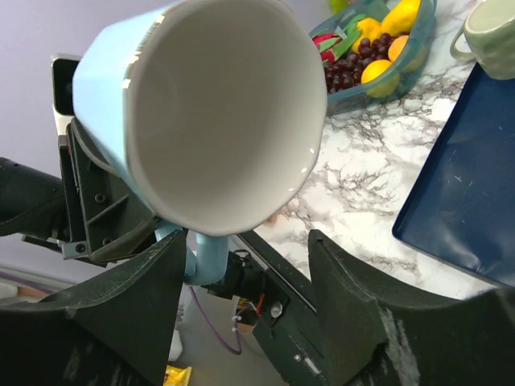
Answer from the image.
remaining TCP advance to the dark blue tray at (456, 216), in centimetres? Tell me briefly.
The dark blue tray is 16.4 cm ahead.
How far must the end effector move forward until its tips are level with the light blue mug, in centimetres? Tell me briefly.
The light blue mug: 2.0 cm.
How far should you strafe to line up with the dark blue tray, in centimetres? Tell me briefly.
Roughly 27.1 cm to the right.
